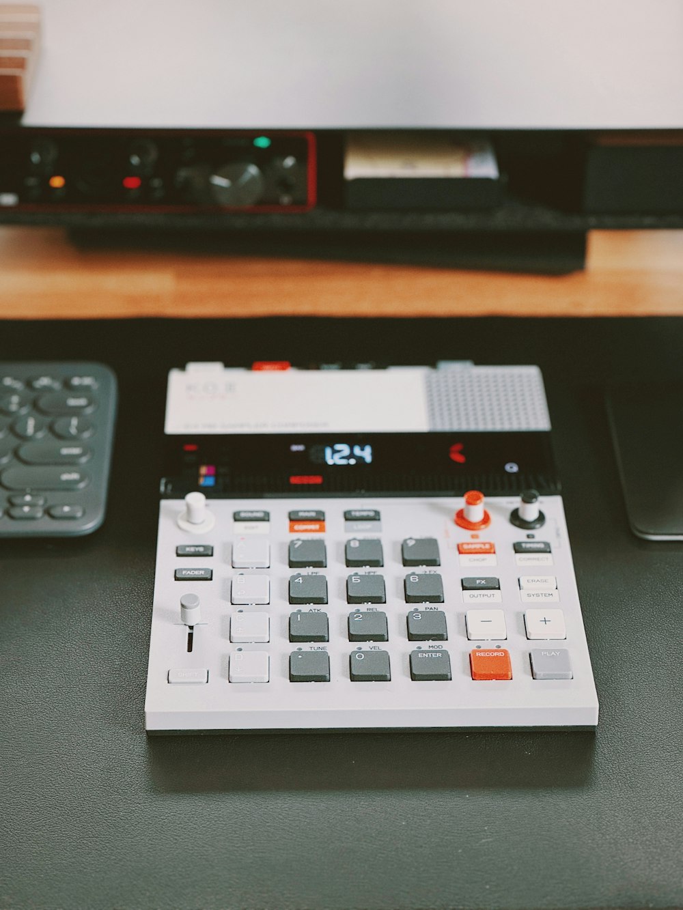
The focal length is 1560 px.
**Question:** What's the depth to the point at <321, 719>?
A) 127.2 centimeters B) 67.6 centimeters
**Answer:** B

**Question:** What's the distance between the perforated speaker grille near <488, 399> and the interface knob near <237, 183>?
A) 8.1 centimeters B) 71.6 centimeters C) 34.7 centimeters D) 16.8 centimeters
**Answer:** D

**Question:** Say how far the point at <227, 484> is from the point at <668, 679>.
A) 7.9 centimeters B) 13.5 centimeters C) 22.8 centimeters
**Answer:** C

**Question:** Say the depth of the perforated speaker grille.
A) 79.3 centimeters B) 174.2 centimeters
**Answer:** A

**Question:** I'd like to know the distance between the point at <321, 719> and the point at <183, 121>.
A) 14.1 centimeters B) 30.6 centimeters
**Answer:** B

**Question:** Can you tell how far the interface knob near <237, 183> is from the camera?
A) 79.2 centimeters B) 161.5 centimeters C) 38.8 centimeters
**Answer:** A

